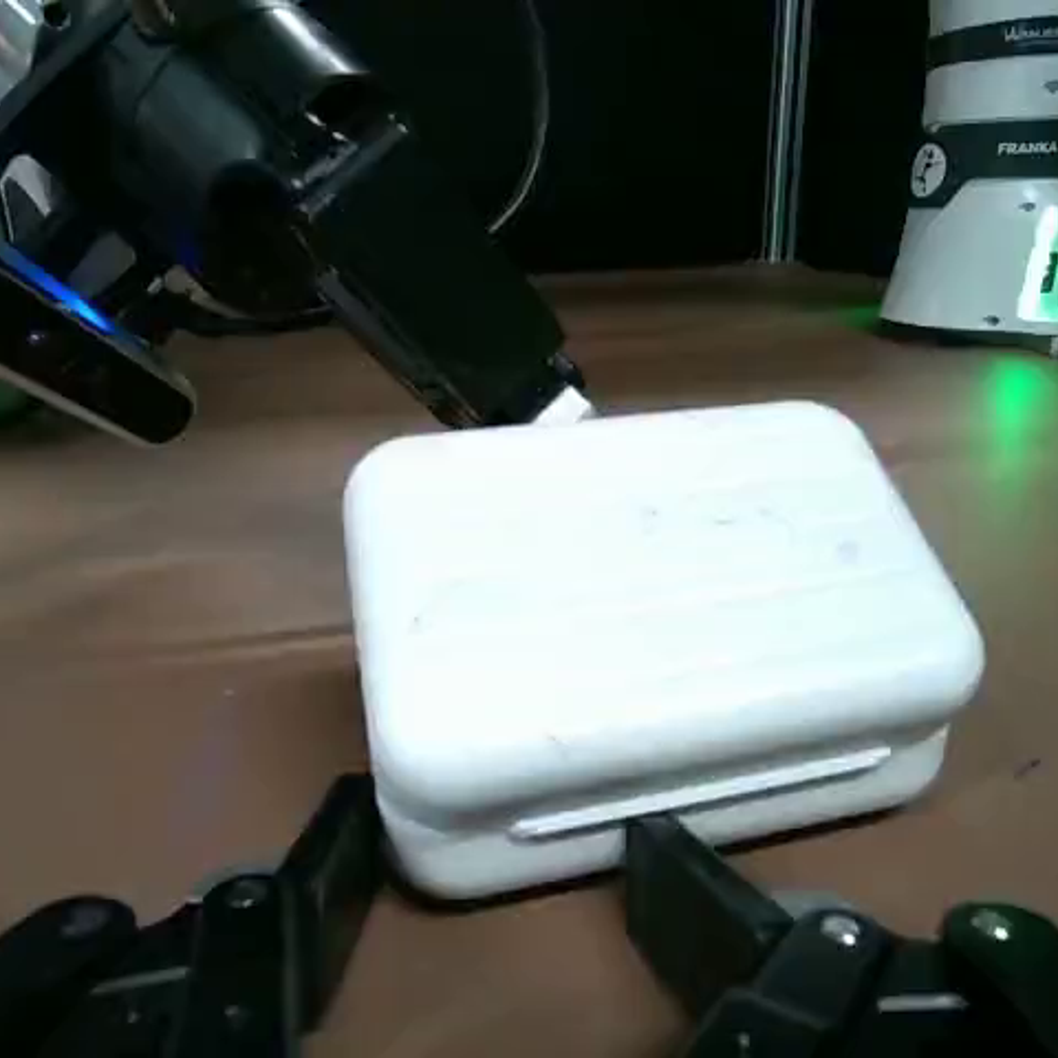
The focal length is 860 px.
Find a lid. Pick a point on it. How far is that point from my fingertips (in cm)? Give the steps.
Where the fingertips would meet: pixel (514, 818), depth ≈ 15.6 cm
Lid: pixel (607, 605), depth ≈ 14.8 cm
Forward = object depth - fingertip depth = 14.8 - 15.6 = -0.8 cm
Right of the fingertips ≈ 1.7 cm
Down from the fingertips ≈ -4.0 cm
Distance = √(forward² + right² + down²) = √((-0.8)² + 1.7² + (-4.0)²) = 4.4 cm
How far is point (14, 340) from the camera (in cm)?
18.5
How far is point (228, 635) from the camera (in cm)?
24.0
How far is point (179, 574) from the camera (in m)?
0.280
